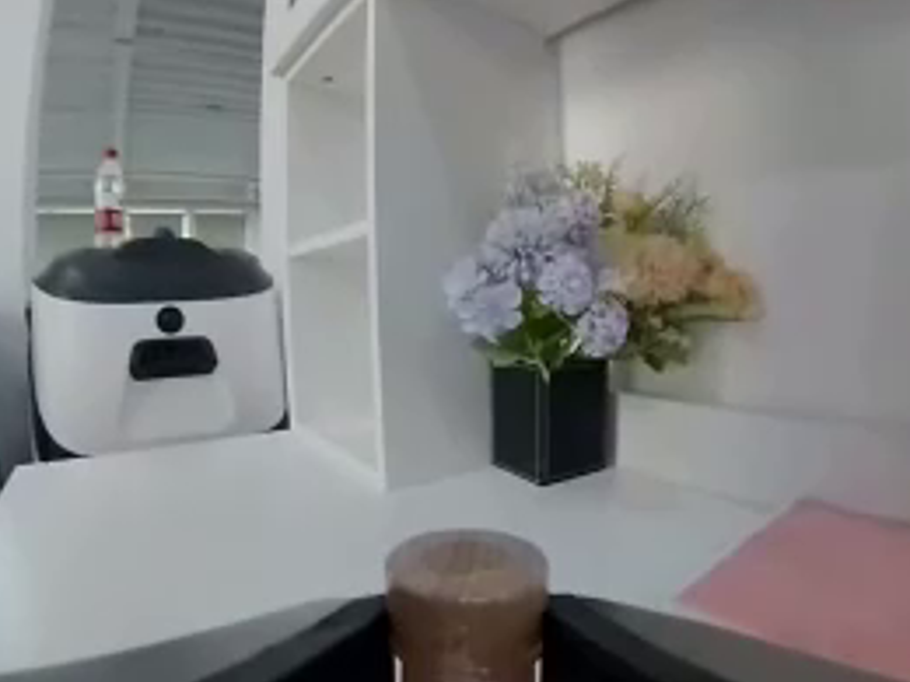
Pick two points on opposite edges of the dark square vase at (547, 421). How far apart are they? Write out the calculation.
Actual span: about 12.1 cm
Endpoints: (490, 424), (612, 419)
Span in the image = sqrt((612 - 490)^2 + (424 - 419)^2) = 122 px
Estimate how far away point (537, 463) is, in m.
0.478
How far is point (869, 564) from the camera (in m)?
0.269
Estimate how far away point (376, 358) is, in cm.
46.9
